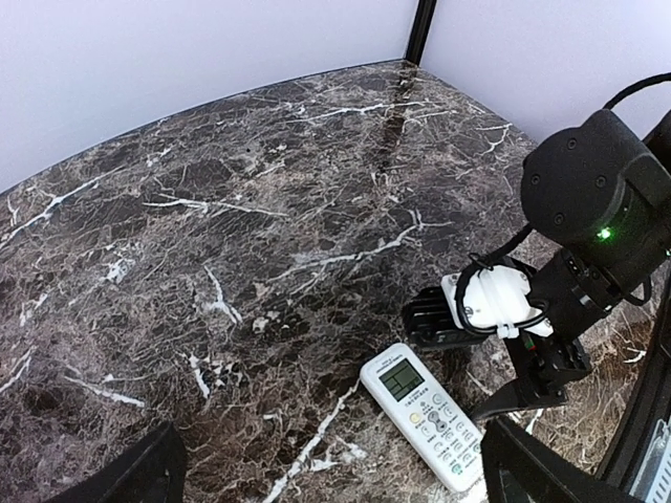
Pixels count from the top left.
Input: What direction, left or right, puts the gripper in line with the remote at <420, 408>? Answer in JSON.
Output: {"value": "right"}
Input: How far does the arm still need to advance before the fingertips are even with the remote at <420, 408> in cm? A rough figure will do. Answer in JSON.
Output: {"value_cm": 12}
